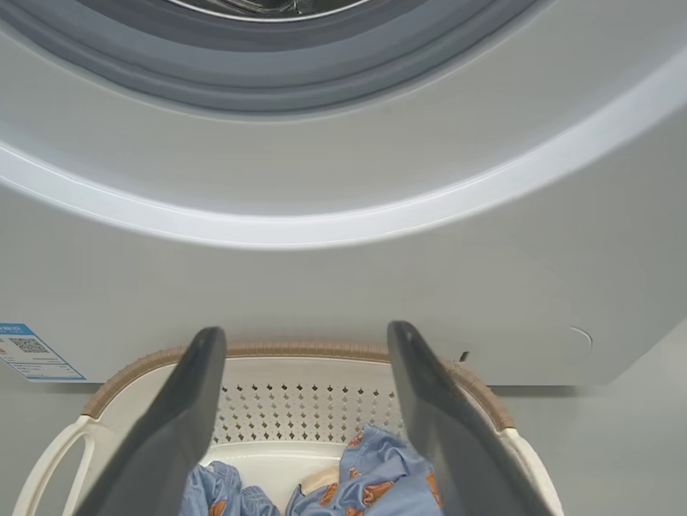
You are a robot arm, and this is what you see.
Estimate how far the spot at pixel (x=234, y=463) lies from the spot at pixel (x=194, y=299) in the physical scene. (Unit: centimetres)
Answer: 18.2 cm
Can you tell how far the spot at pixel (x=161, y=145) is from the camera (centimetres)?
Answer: 22.8 cm
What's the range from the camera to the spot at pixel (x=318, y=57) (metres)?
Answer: 0.204 m
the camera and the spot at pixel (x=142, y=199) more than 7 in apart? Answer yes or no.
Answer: Yes
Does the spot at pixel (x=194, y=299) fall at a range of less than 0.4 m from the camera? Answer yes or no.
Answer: Yes
